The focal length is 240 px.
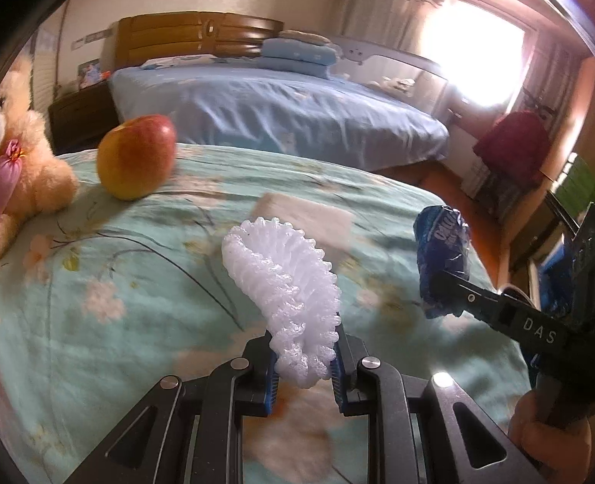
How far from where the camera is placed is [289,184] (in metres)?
0.248

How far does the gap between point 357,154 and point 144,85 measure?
604mm

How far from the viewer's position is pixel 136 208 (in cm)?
18.2

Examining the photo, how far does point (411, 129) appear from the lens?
82.3 cm

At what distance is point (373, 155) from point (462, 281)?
2.124 feet

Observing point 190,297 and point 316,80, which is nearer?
point 190,297

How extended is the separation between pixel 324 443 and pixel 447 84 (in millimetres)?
1967

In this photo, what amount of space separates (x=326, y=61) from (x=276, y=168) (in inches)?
59.52

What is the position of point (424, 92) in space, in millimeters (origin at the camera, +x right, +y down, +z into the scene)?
(932, -1144, 1333)

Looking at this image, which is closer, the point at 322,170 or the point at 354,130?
the point at 322,170

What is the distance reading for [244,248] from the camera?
0.346ft

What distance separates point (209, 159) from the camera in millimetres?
257

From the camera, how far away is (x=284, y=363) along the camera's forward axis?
74mm

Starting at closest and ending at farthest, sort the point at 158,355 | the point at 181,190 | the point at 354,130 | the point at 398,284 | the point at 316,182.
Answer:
1. the point at 158,355
2. the point at 398,284
3. the point at 181,190
4. the point at 316,182
5. the point at 354,130

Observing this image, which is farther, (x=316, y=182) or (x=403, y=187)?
(x=403, y=187)

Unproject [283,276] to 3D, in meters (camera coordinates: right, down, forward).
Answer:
(-0.006, 0.014, 0.097)

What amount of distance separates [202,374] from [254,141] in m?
0.352

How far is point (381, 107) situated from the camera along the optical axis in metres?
0.676

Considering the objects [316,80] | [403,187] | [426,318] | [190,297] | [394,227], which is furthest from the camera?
[316,80]

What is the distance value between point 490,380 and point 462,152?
2.518 m

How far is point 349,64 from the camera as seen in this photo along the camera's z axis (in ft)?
5.458

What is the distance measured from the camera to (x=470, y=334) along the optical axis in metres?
0.153

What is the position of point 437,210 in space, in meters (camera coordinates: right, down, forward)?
(0.120, -0.029, 0.178)
